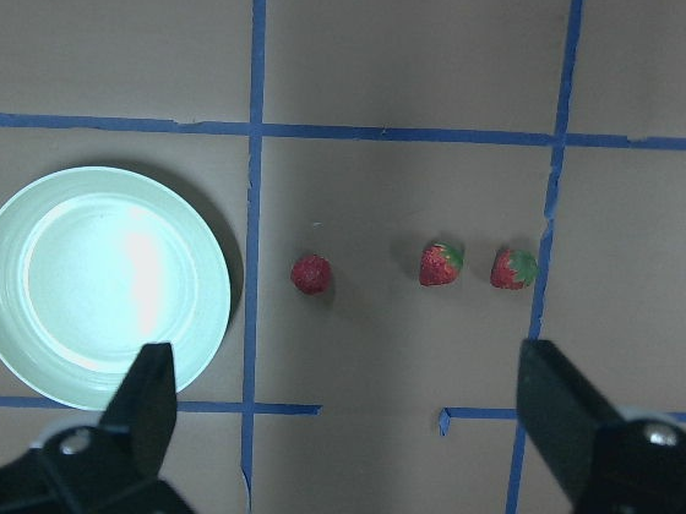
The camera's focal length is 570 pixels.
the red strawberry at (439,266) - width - 3.1 cm.
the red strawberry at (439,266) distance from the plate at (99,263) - 26.6 cm.
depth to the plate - 45.6 cm.
